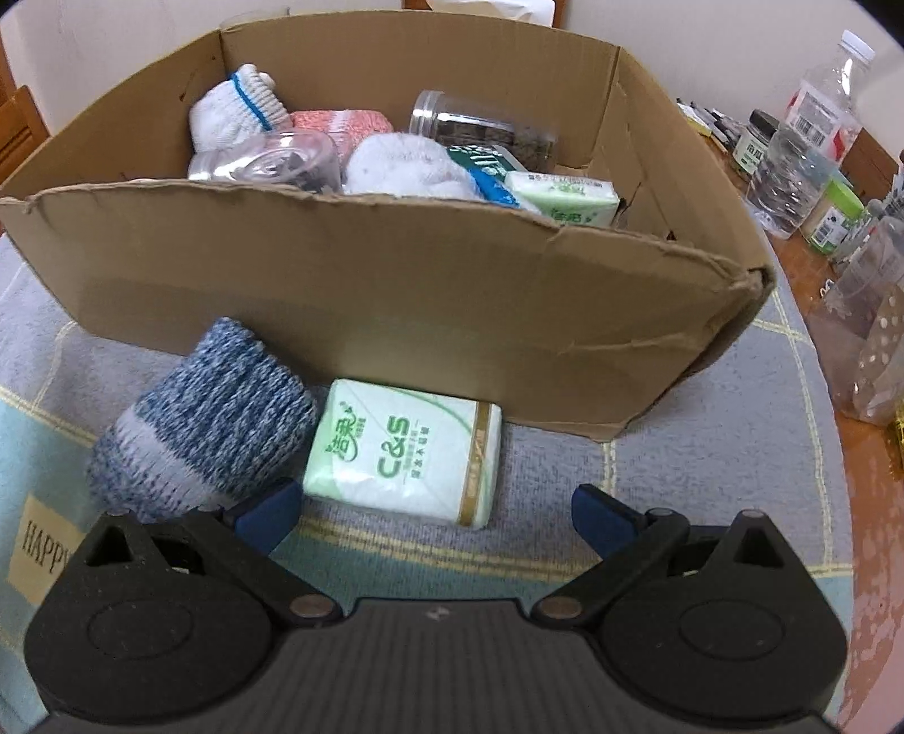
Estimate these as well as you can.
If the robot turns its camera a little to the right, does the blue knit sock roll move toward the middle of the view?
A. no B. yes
A
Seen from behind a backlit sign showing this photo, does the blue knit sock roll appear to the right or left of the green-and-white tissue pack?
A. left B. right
B
